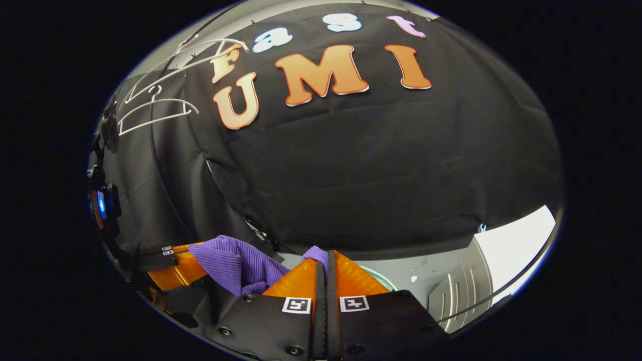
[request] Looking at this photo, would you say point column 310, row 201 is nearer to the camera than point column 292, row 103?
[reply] No
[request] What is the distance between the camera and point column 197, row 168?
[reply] Around 76.3 cm
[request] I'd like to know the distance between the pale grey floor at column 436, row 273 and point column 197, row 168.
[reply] Around 171.7 cm
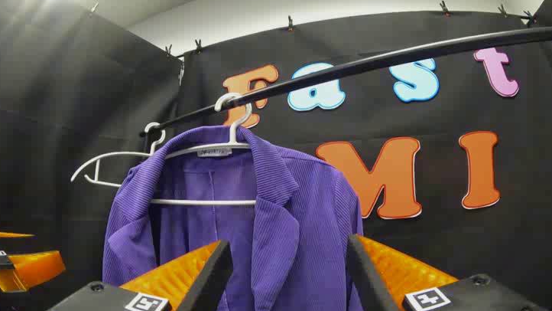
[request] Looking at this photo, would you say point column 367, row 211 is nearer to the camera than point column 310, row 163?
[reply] No
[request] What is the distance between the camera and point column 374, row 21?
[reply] Around 103.1 cm
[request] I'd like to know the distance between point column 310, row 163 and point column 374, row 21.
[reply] Around 112.2 cm
